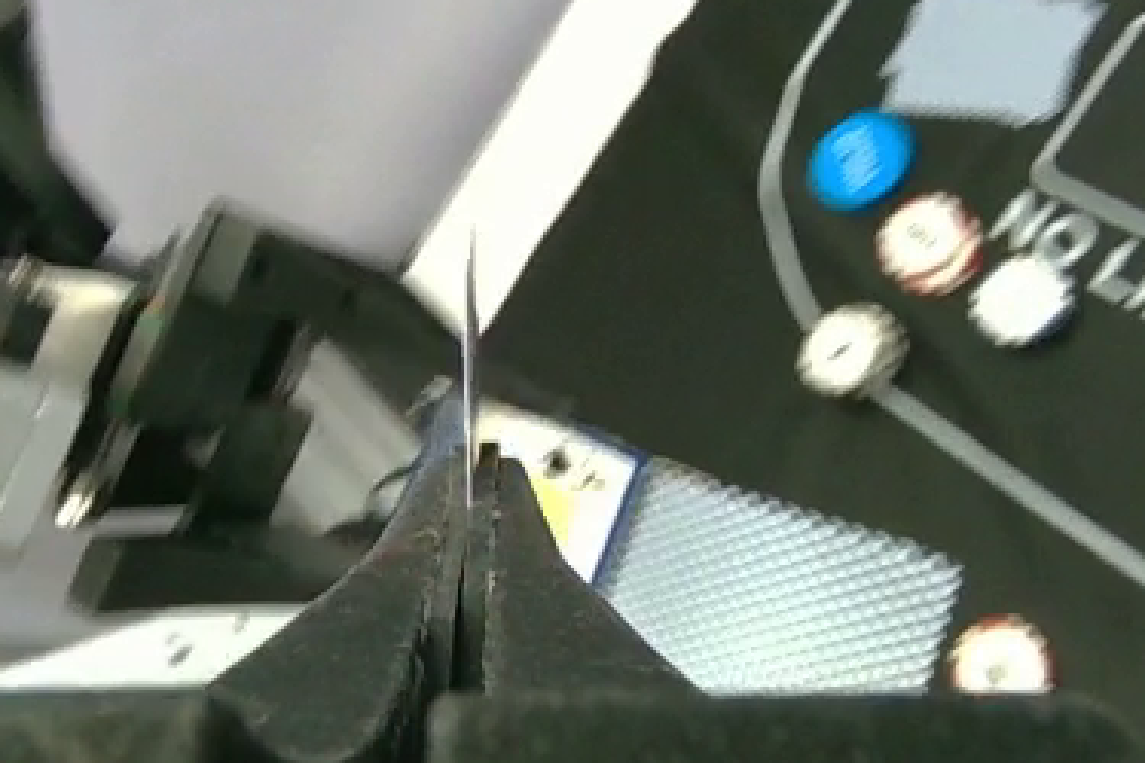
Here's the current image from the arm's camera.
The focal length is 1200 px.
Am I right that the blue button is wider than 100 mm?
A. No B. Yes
A
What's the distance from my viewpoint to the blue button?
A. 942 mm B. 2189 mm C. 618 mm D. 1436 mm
C
